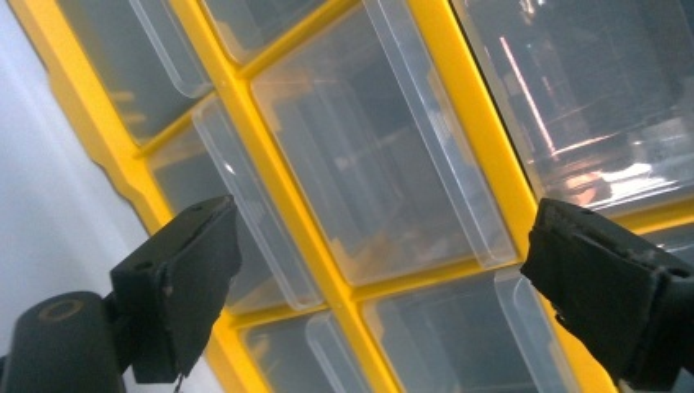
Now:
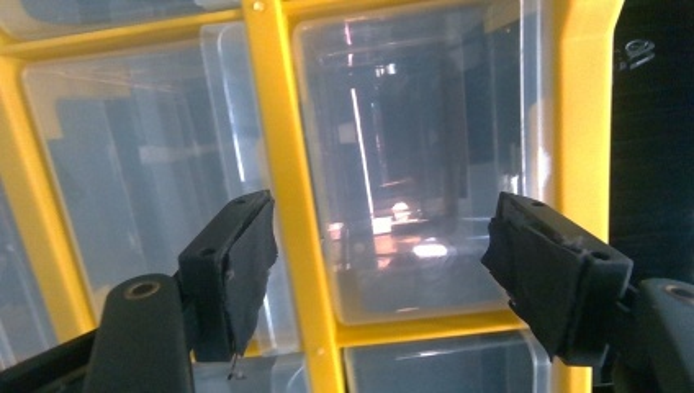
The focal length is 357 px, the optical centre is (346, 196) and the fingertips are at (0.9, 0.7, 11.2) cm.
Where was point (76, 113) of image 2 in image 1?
[285, 110]
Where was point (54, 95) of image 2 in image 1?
[270, 100]
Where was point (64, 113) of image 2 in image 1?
[279, 111]
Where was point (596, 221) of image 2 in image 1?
out of view
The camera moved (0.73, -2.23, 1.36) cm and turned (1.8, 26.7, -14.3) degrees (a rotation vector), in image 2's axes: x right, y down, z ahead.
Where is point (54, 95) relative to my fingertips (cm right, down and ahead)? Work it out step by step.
Match in image 1: (270, 100)
Lens distortion: small
Corrected for the turn = (270, 100) rotated by (-1.8, -26.7, 14.3) degrees = (99, 49)
Shift in y = 49 − 95 = -46 px
Pixels from centre = 49 − 196 = -147 px
Depth = (focal length × move down − pixels from centre × move ahead) / shift = (357 × (-2.23) − (-147) × 1.36) / (-46) = (-796.11 − (-199.92)) / (-46) = -596.19 / (-46) = 13.0 cm
Right of the camera = (x − centre x) × depth / focal length = (54 − 346) × 13.0 / 357 = -10.6 cm
Down from the camera = (y − centre y) × depth / focal length = (95 − 196) × 13.0 / 357 = -3.7 cm
From the fingertips = (right, down, depth) − fingertips = (-10.6, -3.7, 13.0) − (0.9, 0.7, 11.2) = (-11.5, -4.4, 1.8) cm
Between the fingers? no
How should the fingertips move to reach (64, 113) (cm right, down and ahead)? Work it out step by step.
Match in image 1: (279, 111)
Lens distortion: small
Corrected for the turn = (279, 111) rotated by (-1.8, -26.7, 14.3) degrees = (108, 66)
Shift in y = 66 − 113 = -47 px
Pixels from centre = 66 − 196 = -130 px
Depth = (focal length × move down − pixels from centre × move ahead) / shift = (357 × (-2.23) − (-130) × 1.36) / (-47) = (-796.11 − (-176.8)) / (-47) = -619.31 / (-47) = 13.2 cm
Right of the camera = (x − centre x) × depth / focal length = (64 − 346) × 13.2 / 357 = -10.4 cm
Down from the camera = (y − centre y) × depth / focal length = (113 − 196) × 13.2 / 357 = -3.1 cm
From the fingertips = (right, down, depth) − fingertips = (-10.4, -3.1, 13.2) − (0.9, 0.7, 11.2) = (-11.3, -3.8, 2.0) cm
Between the fingers? no
